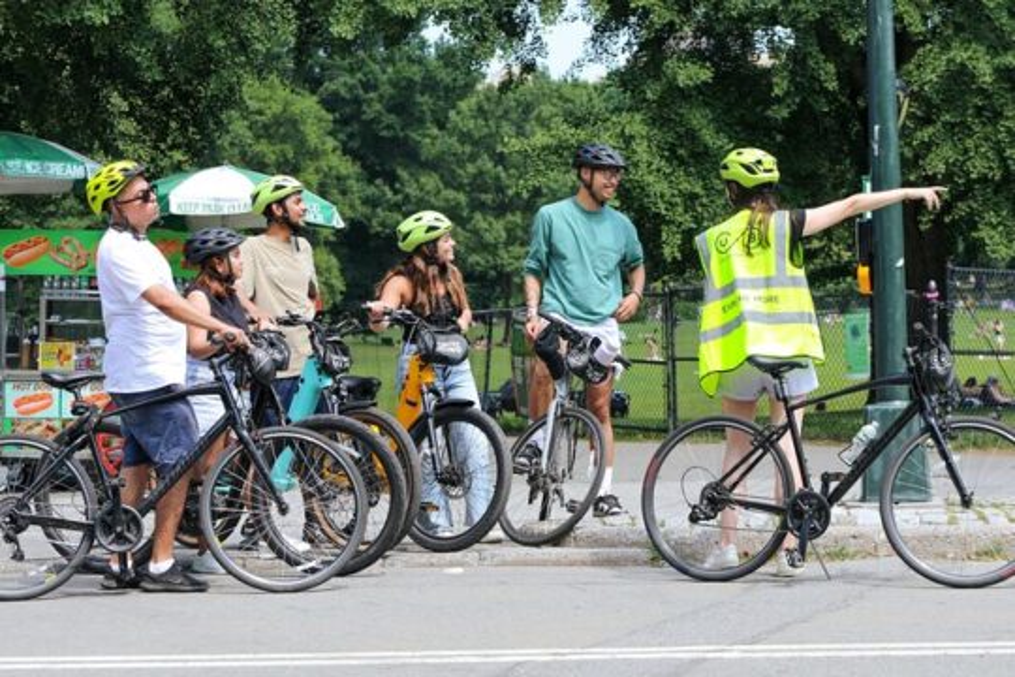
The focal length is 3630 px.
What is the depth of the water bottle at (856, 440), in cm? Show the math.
Edges: (877, 421), (841, 462)
True size ≈ 24.9 cm
Apparent size = sqrt((877 - 841)^2 + (462 - 421)^2) = 55 px
Distance from the camera = focal length * true size / apparent size = 3630 * 24.9 / 55 = 1643.4 cm
